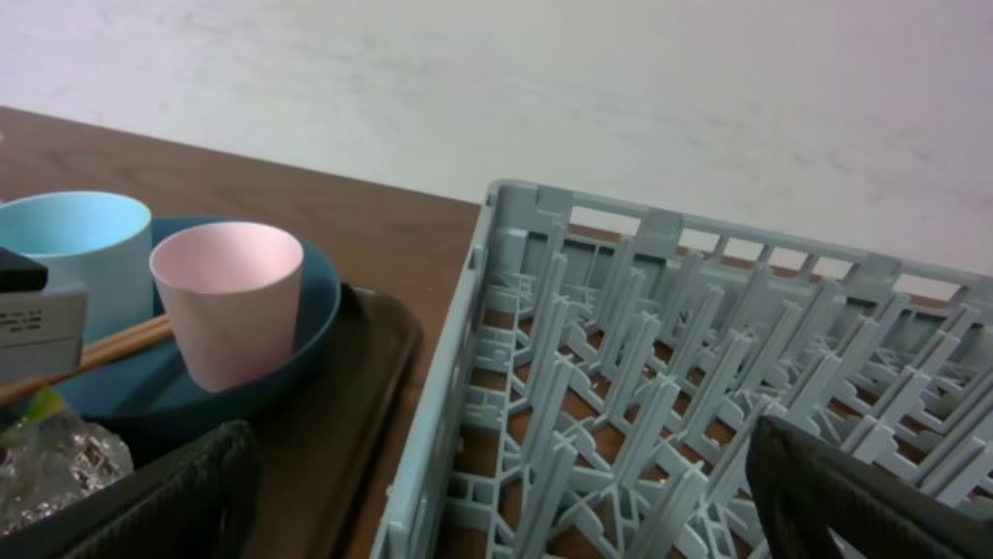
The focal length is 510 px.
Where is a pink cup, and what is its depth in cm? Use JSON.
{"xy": [225, 264], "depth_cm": 30.2}
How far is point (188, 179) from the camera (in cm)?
53.5
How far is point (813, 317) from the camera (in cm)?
38.2
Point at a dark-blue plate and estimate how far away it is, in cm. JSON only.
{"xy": [140, 396], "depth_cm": 28.3}
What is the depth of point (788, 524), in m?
0.084
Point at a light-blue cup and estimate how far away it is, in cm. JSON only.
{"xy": [81, 232], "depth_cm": 29.7}
